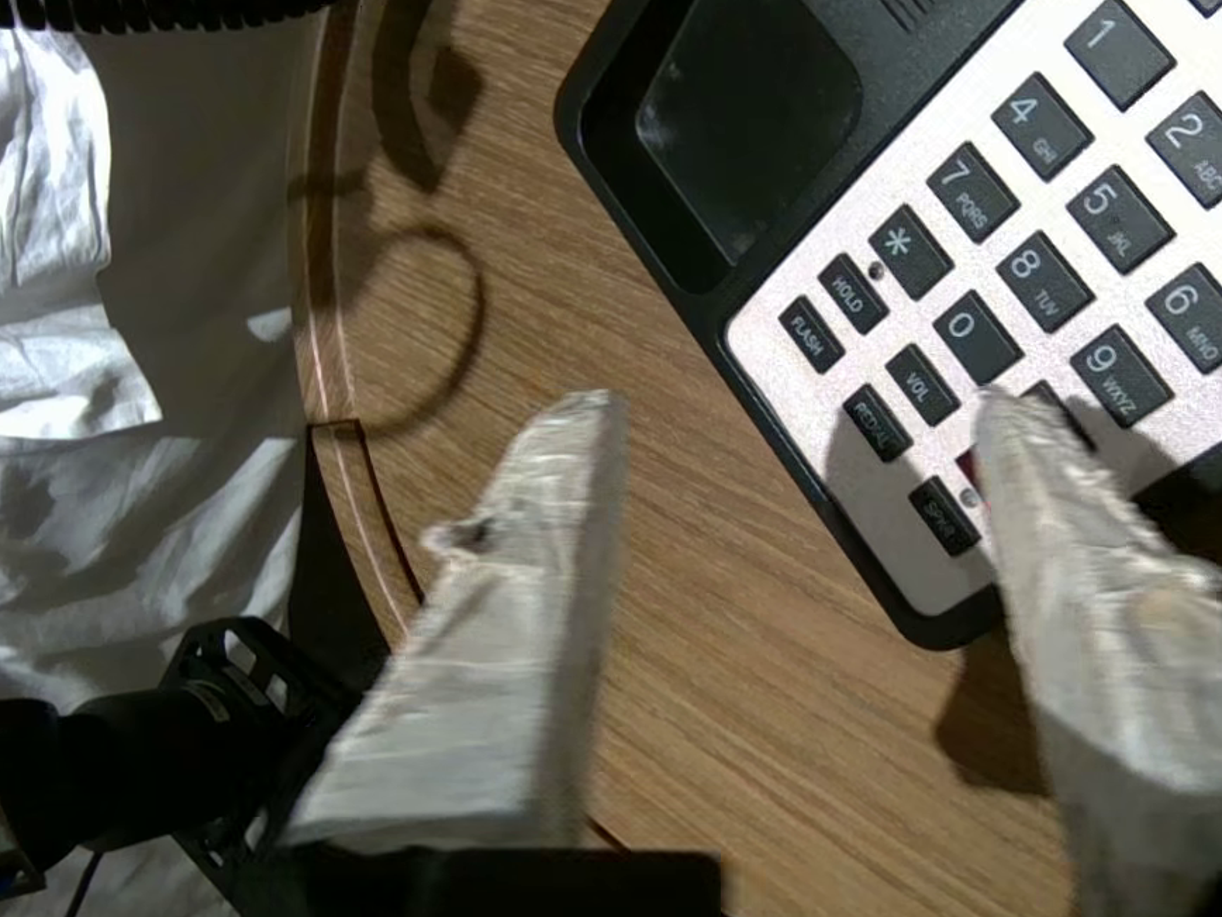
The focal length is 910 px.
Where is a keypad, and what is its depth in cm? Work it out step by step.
Pixel: (1124, 226)
Endpoints: (1090, 185), (1148, 256)
Size in the image = sqrt((1148 - 1090)^2 + (256 - 185)^2) = 92 px
Physical size ≈ 1.4 cm
Distance from the camera = focal length * physical size / size in the image = 910 * 1.4 / 92 = 13.8 cm
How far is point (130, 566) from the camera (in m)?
0.665
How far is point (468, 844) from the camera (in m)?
0.067
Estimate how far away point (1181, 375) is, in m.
0.140
